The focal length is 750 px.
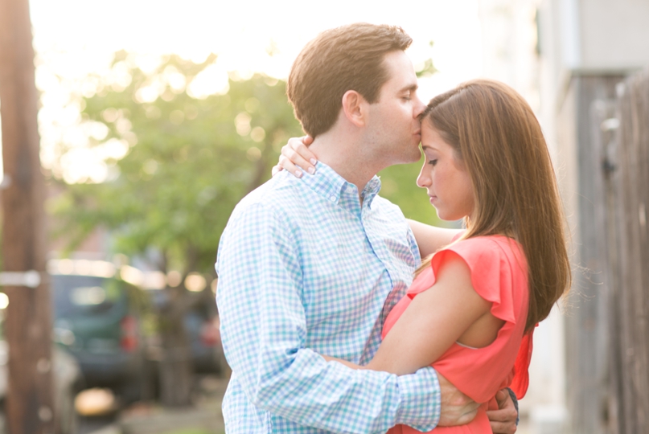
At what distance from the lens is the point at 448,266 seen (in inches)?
79.2

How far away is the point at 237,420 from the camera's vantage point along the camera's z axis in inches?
84.6

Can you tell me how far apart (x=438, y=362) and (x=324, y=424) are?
0.35 metres

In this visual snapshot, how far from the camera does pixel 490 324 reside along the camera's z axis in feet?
6.60

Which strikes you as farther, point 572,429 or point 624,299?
point 572,429

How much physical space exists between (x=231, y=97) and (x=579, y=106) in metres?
4.31

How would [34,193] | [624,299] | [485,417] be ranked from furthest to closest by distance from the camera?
[34,193], [624,299], [485,417]

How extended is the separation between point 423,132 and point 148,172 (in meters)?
7.23

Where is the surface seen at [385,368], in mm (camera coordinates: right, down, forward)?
(163, 403, 2004)

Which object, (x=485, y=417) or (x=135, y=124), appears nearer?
(x=485, y=417)

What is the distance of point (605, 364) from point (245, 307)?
497cm

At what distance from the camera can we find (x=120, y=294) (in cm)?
903

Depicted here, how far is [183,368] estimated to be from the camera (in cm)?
984

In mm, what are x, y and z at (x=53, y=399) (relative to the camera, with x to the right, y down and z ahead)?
(-2085, 1401, 5848)

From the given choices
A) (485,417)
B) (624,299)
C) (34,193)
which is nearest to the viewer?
(485,417)

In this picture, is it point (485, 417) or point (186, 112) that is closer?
point (485, 417)

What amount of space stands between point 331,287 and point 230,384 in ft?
1.39

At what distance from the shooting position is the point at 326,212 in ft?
7.31

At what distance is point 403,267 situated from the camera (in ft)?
7.84

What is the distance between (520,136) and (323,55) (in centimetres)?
64

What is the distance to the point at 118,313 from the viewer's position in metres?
8.86

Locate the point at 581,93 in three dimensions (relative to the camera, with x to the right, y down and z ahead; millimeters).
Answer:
(2083, -999, 6059)

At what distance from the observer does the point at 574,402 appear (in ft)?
20.5
